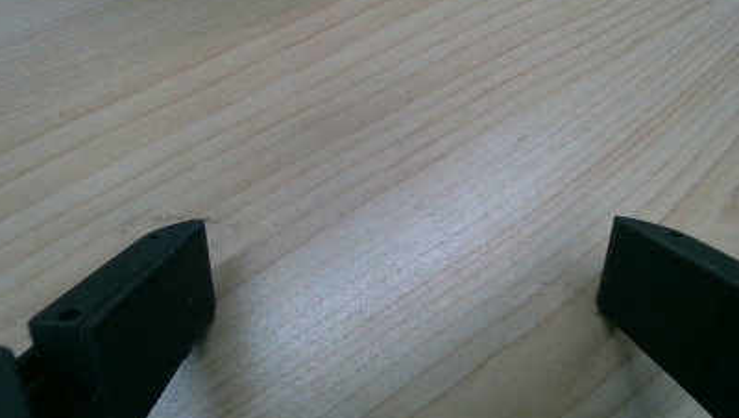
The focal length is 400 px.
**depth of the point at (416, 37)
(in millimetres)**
123

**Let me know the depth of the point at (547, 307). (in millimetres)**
87

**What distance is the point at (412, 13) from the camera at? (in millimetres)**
128

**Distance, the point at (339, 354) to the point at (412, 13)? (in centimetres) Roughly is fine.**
10

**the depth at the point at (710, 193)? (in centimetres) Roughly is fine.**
10

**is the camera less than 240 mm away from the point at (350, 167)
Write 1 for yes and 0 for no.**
1

